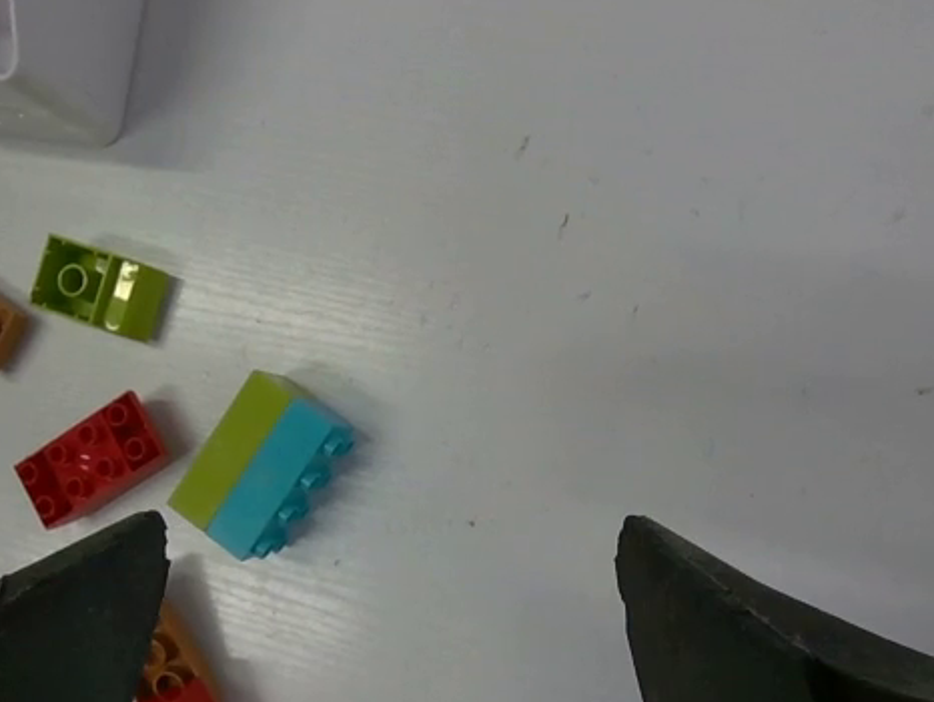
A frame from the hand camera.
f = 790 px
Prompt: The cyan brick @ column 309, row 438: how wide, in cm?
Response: 2.9 cm

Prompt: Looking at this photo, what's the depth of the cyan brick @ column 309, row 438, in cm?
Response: 29.8 cm

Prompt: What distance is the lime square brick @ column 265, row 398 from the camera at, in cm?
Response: 30.1 cm

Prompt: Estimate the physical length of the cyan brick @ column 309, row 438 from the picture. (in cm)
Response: 6.6 cm

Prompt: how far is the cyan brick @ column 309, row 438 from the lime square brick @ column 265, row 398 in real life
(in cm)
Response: 2.3 cm

